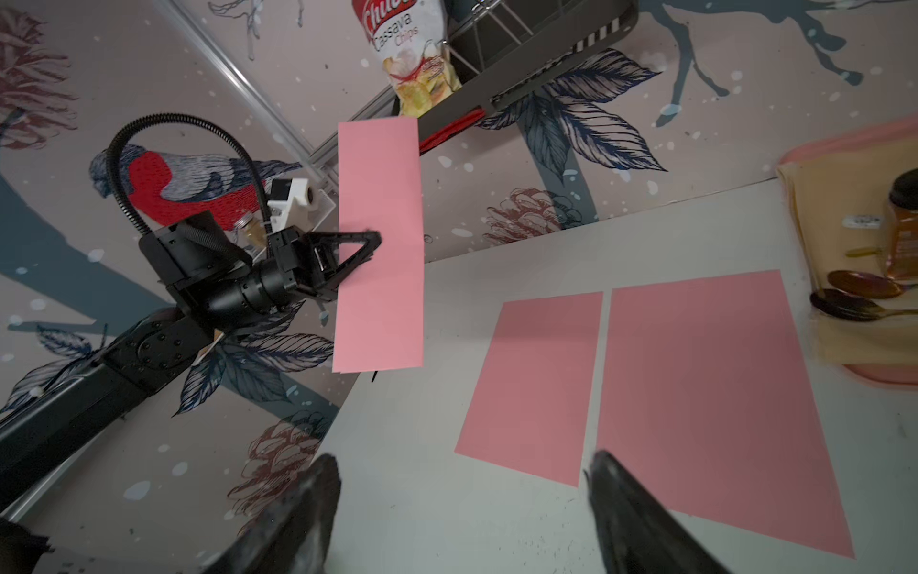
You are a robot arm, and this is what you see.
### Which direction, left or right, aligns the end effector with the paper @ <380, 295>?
Left.

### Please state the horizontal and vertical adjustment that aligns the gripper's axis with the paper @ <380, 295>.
Shift 3.6 in left and 3.3 in down.

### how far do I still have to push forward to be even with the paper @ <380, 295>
I'd say 9.8 in.

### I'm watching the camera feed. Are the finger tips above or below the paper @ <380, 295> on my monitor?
In the photo, the finger tips are below the paper @ <380, 295>.

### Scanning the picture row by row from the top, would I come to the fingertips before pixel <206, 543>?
Yes.

